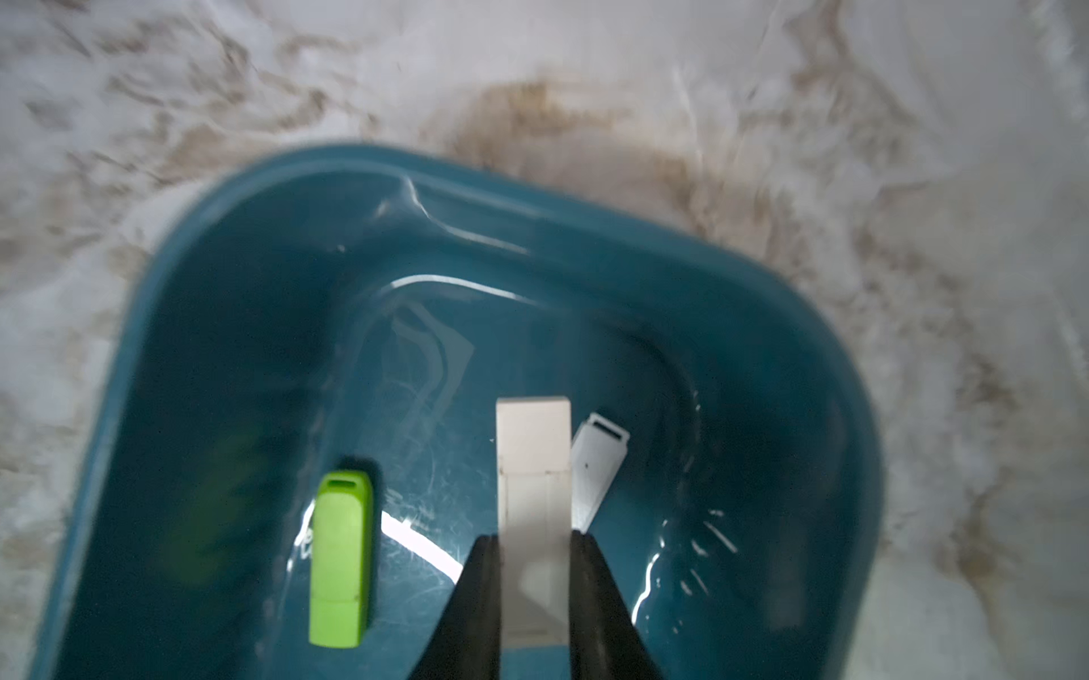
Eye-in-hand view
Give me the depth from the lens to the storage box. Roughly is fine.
around 9 cm
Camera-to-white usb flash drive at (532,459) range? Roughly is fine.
around 9 cm
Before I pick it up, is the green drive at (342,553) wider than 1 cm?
yep
